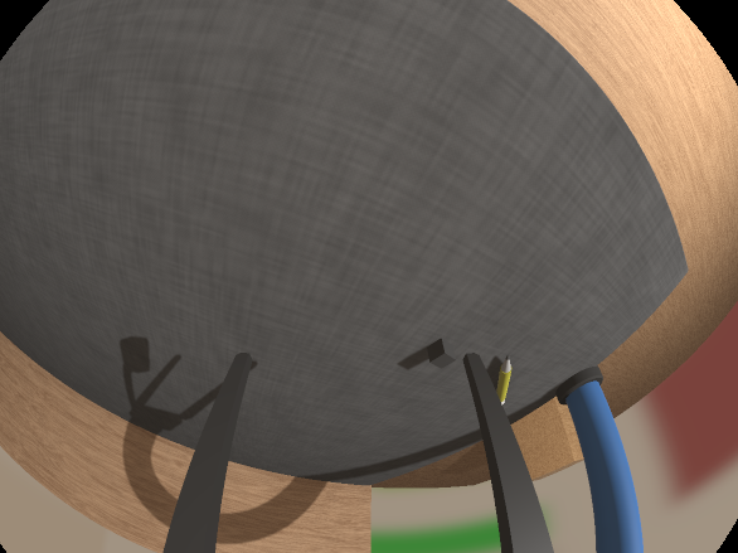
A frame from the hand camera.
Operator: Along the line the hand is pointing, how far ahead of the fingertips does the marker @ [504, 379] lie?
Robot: The along-axis distance from the fingertips to the marker @ [504, 379] works out to 8 cm.
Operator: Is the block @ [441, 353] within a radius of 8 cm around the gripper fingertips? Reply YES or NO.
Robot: NO
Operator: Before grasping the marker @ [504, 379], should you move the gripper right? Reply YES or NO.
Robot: YES
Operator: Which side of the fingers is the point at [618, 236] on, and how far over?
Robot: For the fingers to line up with the point at [618, 236], the hand should shift 24 cm right.
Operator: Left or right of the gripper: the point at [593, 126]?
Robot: To center on the point at [593, 126], the arm must translate right.
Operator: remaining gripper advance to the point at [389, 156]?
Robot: The remaining forward travel before the fingers are even with the point at [389, 156] is 10 cm.
